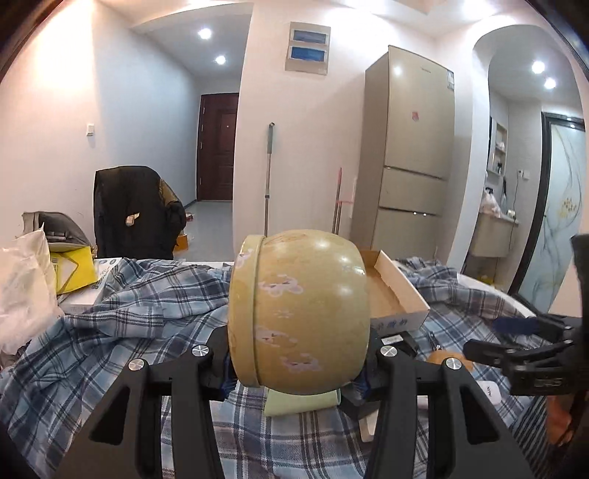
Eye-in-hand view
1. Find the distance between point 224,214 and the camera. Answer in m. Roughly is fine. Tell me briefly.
The camera sees point 224,214 at a depth of 3.4 m.
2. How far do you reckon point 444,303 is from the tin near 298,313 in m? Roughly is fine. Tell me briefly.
The straight-line distance between point 444,303 and the tin near 298,313 is 0.4 m.
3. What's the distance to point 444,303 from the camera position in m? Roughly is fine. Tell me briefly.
In camera coordinates, point 444,303 has a depth of 0.3 m.
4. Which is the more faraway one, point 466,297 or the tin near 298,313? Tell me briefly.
Of point 466,297 and the tin near 298,313, the more distant from the viewpoint is point 466,297.
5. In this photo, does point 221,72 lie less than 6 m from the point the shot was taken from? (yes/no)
yes
